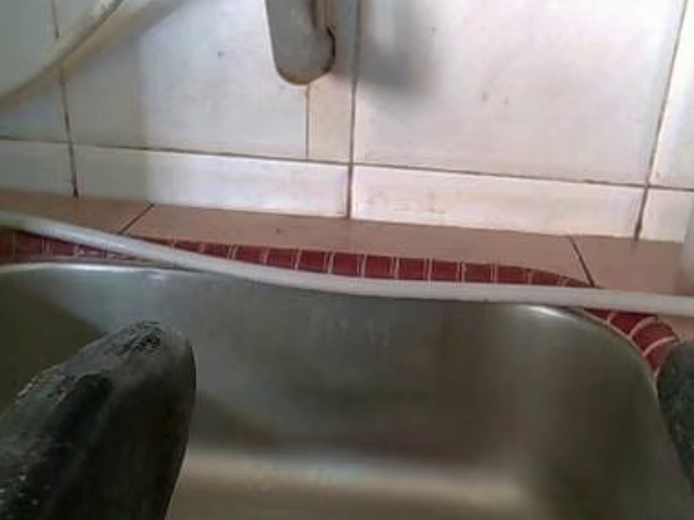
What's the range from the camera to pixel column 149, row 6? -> About 0.471 m.
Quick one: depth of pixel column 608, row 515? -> About 0.373 m.
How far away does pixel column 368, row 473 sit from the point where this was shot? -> About 0.470 m.
